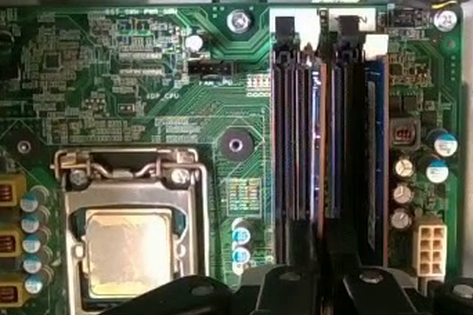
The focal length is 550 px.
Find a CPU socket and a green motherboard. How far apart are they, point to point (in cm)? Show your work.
CPU socket: pixel (136, 202), depth: about 19.1 cm
Green motherboard: pixel (22, 147), depth: about 19.3 cm
Offset across the image: about 4.5 cm
Depth offset = 19.3 - 19.1 = 0.2 cm
Straight-line distance = sqrt(offset across the image^2 + depth offset^2) = sqrt(4.5^2 + 0.2^2) = 4.5 cm
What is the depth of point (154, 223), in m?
0.192
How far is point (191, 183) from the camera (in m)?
0.193
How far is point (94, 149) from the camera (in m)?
0.191
